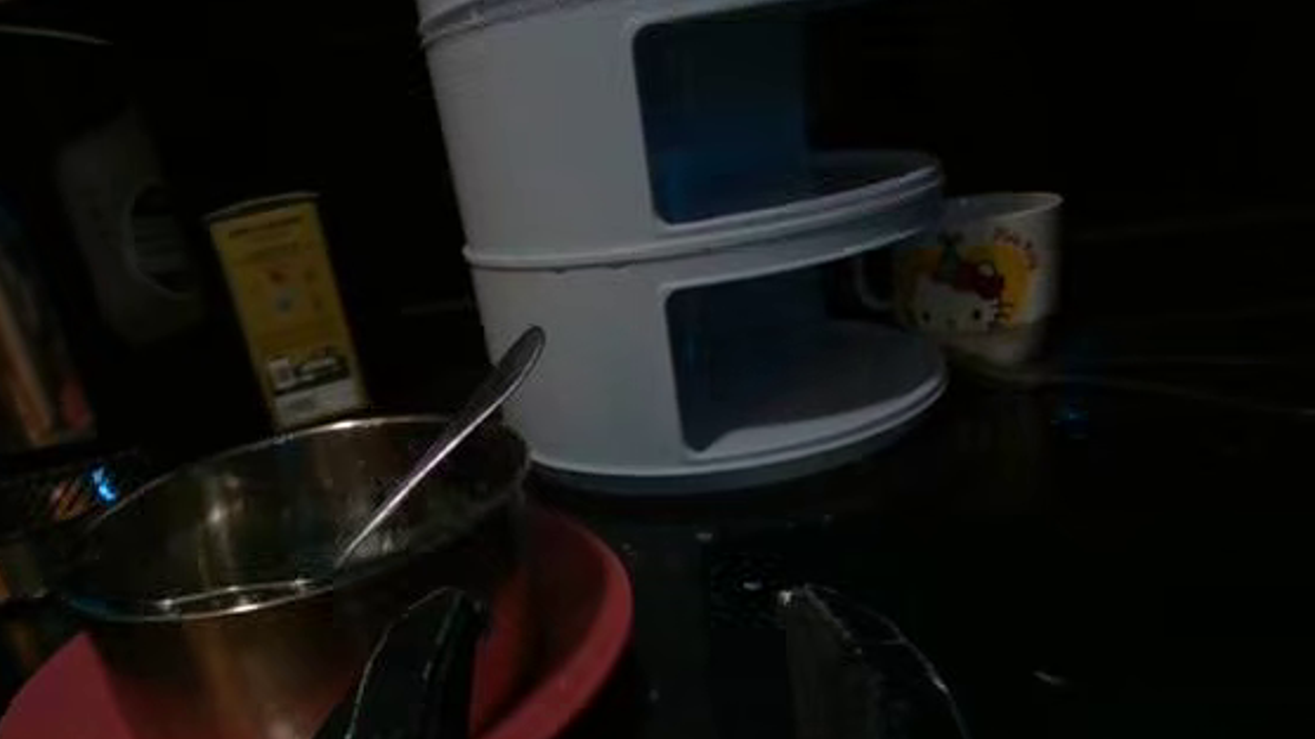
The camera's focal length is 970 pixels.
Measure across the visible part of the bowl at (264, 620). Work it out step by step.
Real size ≈ 12.3 cm
Opposite edges: (108, 672), (525, 534)
Size in the image = √((525 - 108)² + (672 - 534)²) = 439 px
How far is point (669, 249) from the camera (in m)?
0.393
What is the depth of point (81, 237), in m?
0.524
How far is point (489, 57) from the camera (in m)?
0.401
